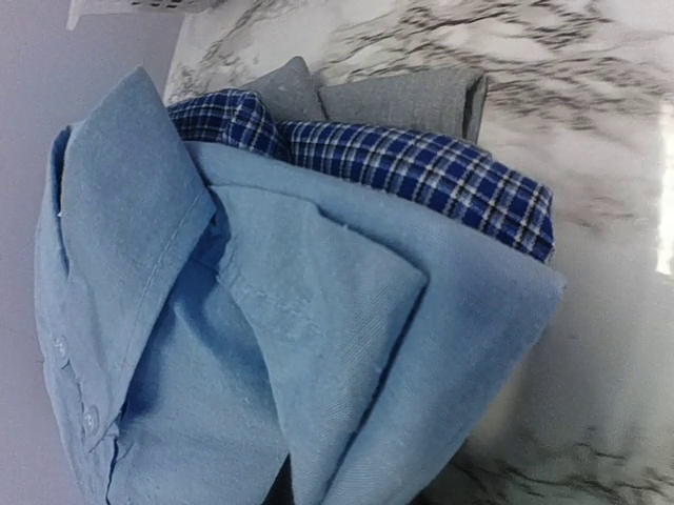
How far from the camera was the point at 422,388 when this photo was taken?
5.1 cm

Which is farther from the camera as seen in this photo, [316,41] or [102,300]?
[316,41]

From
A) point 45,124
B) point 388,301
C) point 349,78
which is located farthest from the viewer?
point 45,124

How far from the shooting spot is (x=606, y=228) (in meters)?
0.066

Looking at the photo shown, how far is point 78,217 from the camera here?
0.072 metres

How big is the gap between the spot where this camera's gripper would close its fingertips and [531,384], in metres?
0.053

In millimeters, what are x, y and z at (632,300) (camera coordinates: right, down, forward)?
(65, 9, 62)

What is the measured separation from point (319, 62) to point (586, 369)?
0.144 metres

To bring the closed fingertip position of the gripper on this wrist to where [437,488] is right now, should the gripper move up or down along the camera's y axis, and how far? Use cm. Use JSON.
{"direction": "down", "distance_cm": 1.9}

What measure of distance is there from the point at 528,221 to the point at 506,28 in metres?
0.064

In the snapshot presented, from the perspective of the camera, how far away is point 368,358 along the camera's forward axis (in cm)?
5.2

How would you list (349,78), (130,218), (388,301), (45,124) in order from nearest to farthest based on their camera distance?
1. (388,301)
2. (130,218)
3. (349,78)
4. (45,124)

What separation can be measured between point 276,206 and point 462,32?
8.2cm

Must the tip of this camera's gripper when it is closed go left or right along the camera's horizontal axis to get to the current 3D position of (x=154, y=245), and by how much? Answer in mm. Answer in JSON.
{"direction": "left", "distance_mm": 44}

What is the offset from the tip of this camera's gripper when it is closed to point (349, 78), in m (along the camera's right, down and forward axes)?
(0.001, -0.121, 0.029)

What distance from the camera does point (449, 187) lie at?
0.065m

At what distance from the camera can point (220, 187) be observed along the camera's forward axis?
0.074m

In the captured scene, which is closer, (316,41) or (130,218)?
(130,218)

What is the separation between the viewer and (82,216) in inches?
2.81

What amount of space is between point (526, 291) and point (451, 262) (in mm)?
12

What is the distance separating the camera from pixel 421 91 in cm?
9.7

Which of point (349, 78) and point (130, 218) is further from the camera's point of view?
point (349, 78)

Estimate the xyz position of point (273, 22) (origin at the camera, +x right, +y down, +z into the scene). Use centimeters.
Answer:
(-3.8, -12.8, 16.1)

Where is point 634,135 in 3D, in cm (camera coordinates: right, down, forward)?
(6.8, -2.9, 6.0)

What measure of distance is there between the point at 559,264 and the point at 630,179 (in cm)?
2.7

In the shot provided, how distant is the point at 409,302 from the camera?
0.051m

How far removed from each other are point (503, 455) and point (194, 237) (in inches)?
3.77
